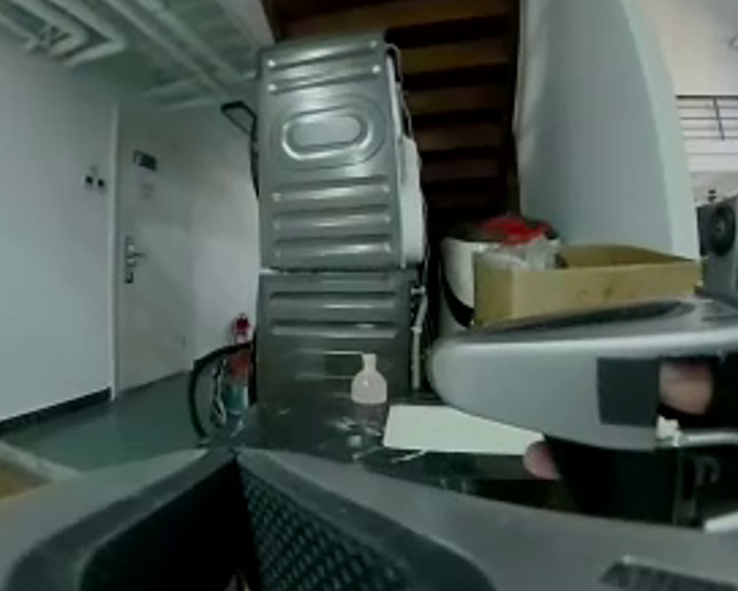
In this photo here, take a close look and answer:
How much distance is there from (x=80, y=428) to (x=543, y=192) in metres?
2.97

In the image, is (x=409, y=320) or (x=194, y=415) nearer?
(x=409, y=320)

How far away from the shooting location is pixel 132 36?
184.4 cm

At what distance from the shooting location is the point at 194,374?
2.08 meters

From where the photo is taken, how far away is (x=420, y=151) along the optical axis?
2.57 metres

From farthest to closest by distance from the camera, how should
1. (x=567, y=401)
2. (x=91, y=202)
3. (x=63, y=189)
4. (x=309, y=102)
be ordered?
(x=91, y=202) > (x=63, y=189) > (x=309, y=102) > (x=567, y=401)

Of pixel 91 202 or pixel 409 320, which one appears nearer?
pixel 409 320

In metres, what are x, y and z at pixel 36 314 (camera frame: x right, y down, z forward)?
(-1.771, 0.149, 1.761)

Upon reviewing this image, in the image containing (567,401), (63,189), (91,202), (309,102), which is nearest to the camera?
(567,401)

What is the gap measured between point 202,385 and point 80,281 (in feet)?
3.31

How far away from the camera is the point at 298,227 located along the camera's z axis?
1343 mm

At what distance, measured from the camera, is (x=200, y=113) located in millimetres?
3427

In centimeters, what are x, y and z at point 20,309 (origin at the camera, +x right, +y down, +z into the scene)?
(-178.5, 11.8, 164.8)

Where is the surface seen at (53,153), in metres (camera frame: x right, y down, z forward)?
(-1.763, -0.809, 1.793)

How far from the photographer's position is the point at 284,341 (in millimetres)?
1371

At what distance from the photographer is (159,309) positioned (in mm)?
2957

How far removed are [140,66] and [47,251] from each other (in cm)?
158.8

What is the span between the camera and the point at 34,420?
174.9 cm

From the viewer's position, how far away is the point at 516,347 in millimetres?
131

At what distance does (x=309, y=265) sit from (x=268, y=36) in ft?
5.78

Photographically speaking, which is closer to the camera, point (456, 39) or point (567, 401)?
point (567, 401)

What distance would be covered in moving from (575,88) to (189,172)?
298.6cm

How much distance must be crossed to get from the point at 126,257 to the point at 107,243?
225 mm
